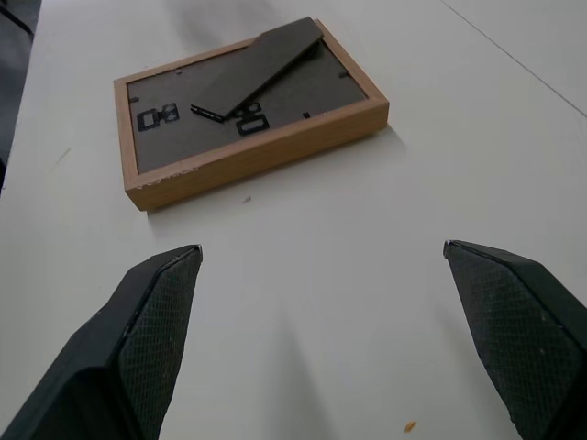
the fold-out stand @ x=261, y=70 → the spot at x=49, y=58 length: 0.245 m
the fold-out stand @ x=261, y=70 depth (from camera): 0.255 m
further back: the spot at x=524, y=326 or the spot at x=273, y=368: the spot at x=273, y=368
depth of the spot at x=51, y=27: 0.387 m
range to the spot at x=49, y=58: 0.354 m
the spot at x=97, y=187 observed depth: 0.242 m
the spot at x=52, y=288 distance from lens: 0.200 m
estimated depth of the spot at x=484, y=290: 0.085 m
